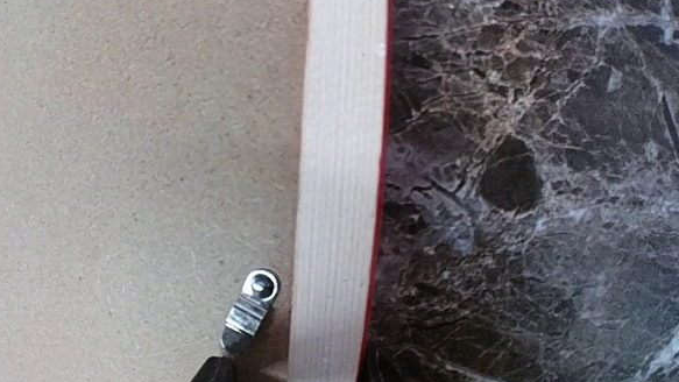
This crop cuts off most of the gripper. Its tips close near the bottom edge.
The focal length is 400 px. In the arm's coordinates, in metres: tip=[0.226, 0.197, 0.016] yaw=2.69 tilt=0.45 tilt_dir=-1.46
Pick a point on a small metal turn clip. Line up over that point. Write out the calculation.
Small metal turn clip: pixel (261, 288)
Where the gripper would land: (297, 374)
Error right in the image ≈ -0.009 m
Error up in the image ≈ 0.025 m
Image right, in the arm's axes = (cos(yaw), sin(yaw)) = (cos(2.69), sin(2.69)) = (-0.900, 0.436)
Image up, in the arm's axes = (-sin(yaw), cos(yaw)) = (-0.436, -0.900)
Move = error right × image right + error up × image up = -0.009 × (-0.900, 0.436) + 0.025 × (-0.436, -0.900) = (-0.003, -0.026) m
New position = tip + move = (0.226, 0.197) + (-0.003, -0.026) = (0.223, 0.171) m
Distance to move = √((-0.003)² + (-0.026)²) = 0.026 m
Lined up to begin with (within 0.02 m)? 0.026 ≥ 0.02, so no
